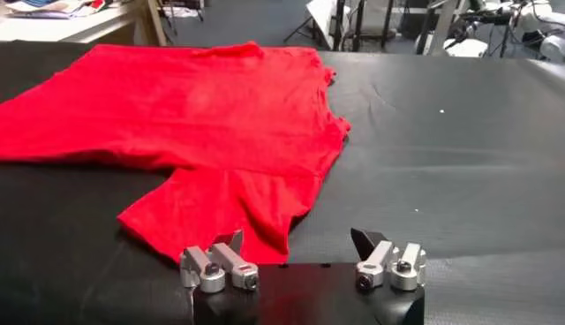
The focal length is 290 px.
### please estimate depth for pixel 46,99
roughly 44.9cm

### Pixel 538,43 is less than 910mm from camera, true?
no

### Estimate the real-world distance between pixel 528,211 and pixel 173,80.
roughly 52.5cm

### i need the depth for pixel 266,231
roughly 26.0cm

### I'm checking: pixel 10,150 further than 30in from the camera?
no

